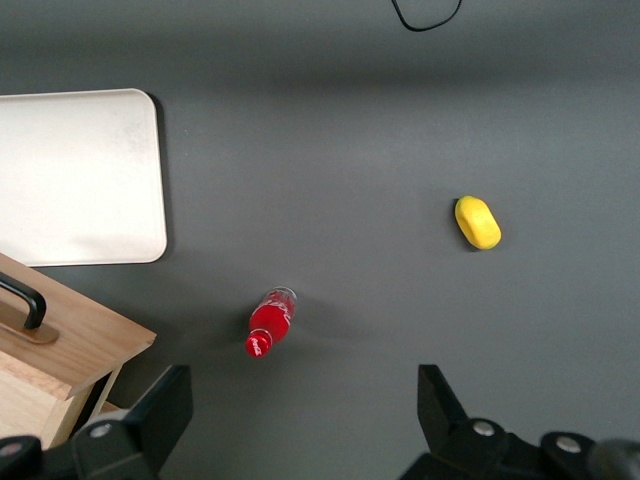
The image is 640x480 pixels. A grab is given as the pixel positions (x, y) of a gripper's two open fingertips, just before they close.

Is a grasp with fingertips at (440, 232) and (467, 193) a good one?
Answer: No

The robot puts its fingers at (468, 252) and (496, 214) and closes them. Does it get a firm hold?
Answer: Yes

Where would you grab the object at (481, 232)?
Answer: [[454, 236], [493, 209]]

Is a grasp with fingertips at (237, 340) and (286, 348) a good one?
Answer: Yes

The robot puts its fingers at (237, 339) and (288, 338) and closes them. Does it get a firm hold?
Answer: Yes

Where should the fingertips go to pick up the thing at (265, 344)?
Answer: [[243, 336], [282, 336]]

